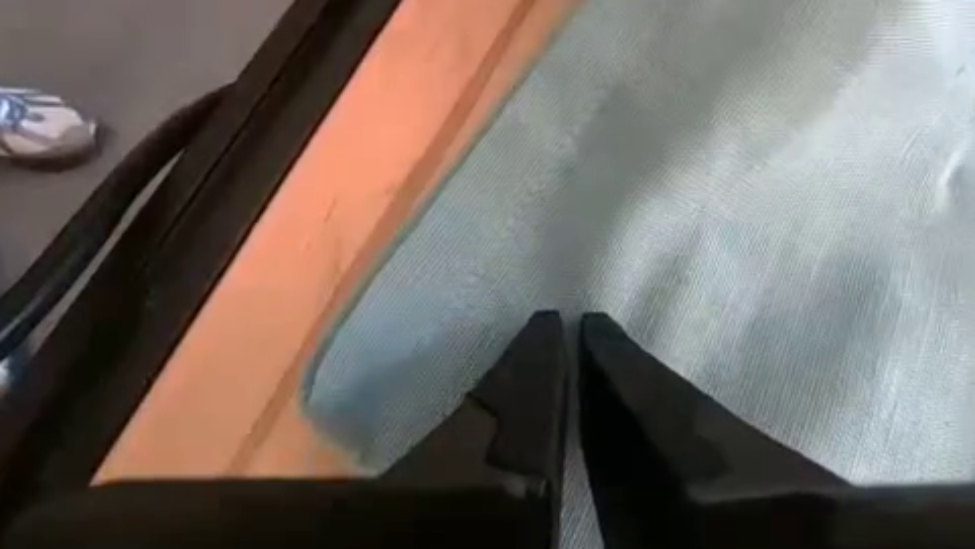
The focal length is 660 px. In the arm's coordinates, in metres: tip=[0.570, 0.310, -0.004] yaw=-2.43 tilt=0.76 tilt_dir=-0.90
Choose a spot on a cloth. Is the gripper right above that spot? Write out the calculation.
Cloth: at (809, 167)
Where the gripper would land: (573, 344)
Error right in the picture ≈ 0.046 m
Error up in the picture ≈ 0.035 m
Picture right, in the arm's axes = (cos(yaw), sin(yaw)) = (cos(-2.43), sin(-2.43)) = (-0.757, -0.653)
Picture up, in the arm's axes = (-sin(yaw), cos(yaw)) = (0.653, -0.757)
Move = error right × picture right + error up × picture up = 0.046 × (-0.757, -0.653) + 0.035 × (0.653, -0.757) = (-0.012, -0.057) m
Target = tip + move = (0.570, 0.310) + (-0.012, -0.057) = (0.558, 0.253) m
Length of the move = √((-0.012)² + (-0.057)²) = 0.058 m
Lined up (within 0.02 m)? 0.058 ≥ 0.02, so no
